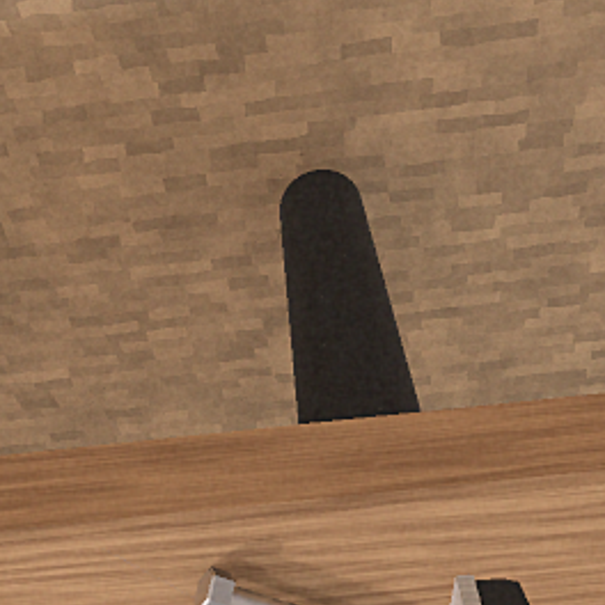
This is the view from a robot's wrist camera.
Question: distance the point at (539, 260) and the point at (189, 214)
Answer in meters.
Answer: About 0.400 metres, straight-line.

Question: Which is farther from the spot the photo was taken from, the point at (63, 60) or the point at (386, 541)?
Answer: The point at (63, 60).

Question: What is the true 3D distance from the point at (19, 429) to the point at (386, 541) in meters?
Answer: roughly 0.949 metres

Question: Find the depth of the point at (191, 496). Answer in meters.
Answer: About 0.169 metres from the camera.

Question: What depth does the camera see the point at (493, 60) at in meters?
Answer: Its depth is about 0.835 metres.

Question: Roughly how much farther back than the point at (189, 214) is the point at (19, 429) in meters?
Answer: By about 0.135 metres.

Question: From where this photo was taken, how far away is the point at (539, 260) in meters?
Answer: Around 0.951 metres.

